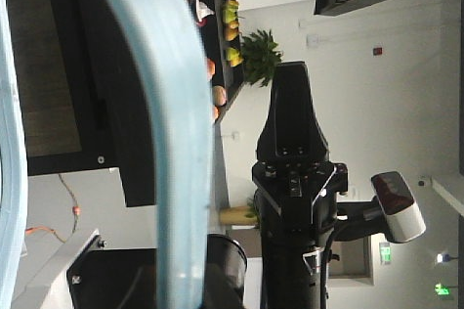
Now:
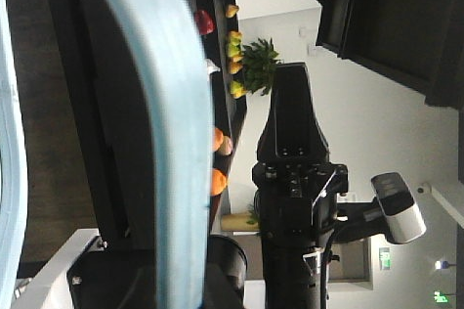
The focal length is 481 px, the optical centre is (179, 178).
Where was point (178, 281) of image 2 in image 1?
moved
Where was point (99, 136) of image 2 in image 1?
[76, 14]
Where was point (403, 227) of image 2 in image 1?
moved
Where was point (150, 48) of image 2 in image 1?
moved
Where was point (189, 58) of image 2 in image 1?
moved
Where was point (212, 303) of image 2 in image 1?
on the gripper
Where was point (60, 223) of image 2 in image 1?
[36, 118]
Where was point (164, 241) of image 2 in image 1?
moved
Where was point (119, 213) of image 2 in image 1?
[99, 105]
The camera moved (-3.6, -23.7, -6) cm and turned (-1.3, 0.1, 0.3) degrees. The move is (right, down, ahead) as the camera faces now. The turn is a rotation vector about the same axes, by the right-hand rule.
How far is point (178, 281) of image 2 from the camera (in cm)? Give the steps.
Match in image 1: it moved, so can't triangulate
Depth ~ 8.8 cm
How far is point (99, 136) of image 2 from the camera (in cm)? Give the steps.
Match in image 1: (76, 14)
Lens distortion: small
With the camera's turn undone = (76, 14) rotated by (1.3, -0.1, -0.3) degrees = (73, 2)
Parallax in y = 2 - 136 = -134 px
Pixels from centre = 2 - 178 = -176 px
Depth = (focal length * move down - pixels from centre * move ahead) / parallax = (481 * (-23.7) - (-176) * (-6)) / (-134) = (-11399.7 - 1056) / (-134) = -12455.7 / (-134) = 93.0 cm
